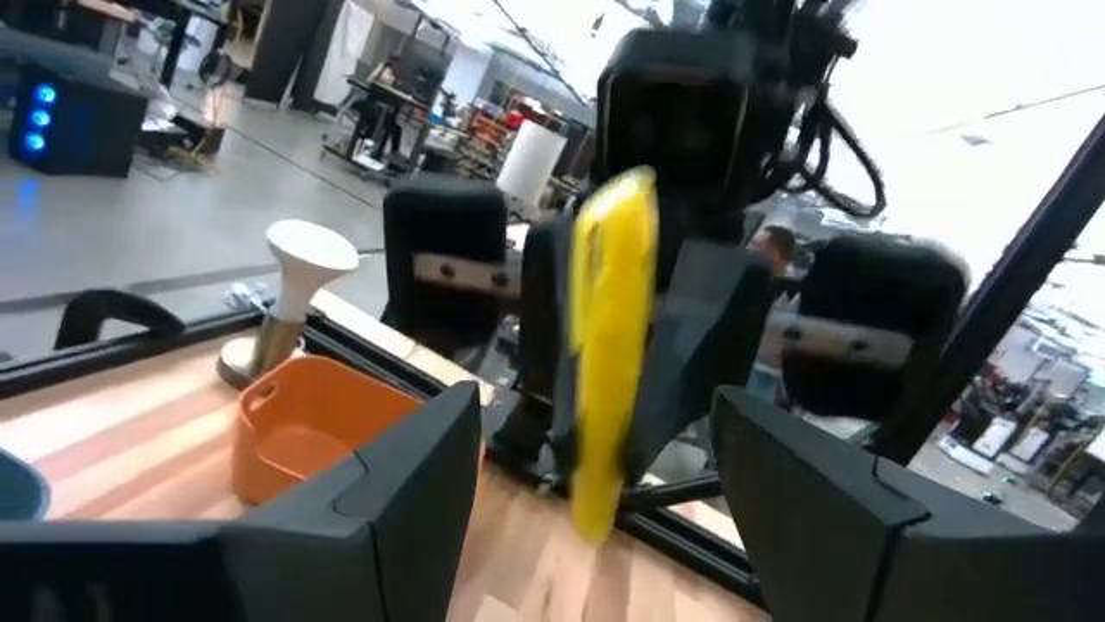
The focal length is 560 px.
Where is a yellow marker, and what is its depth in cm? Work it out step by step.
Pixel: (612, 277)
Opposite edges: (572, 351), (643, 356)
Apparent size = √((643 − 572)² + (356 − 351)²) = 71 px
Physical size ≈ 1.5 cm
Distance = focal length × physical size / apparent size = 560 × 1.5 / 71 = 11.8 cm
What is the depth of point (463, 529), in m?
0.09
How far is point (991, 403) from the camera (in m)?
3.71
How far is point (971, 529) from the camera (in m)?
0.06
